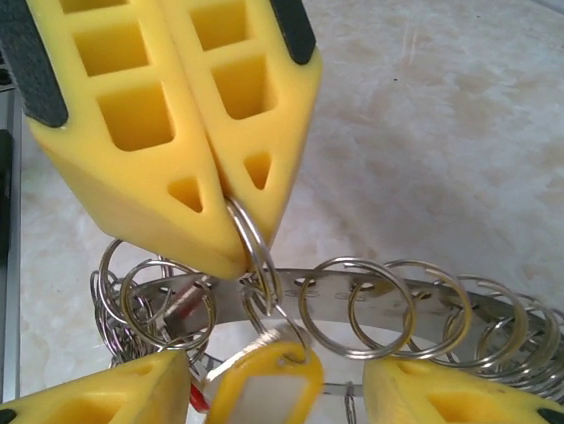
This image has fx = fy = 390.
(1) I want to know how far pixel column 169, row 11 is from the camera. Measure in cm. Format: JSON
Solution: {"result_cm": 6.7}
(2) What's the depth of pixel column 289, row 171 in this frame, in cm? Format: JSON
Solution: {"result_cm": 7.0}
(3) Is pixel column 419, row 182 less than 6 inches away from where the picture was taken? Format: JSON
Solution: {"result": false}
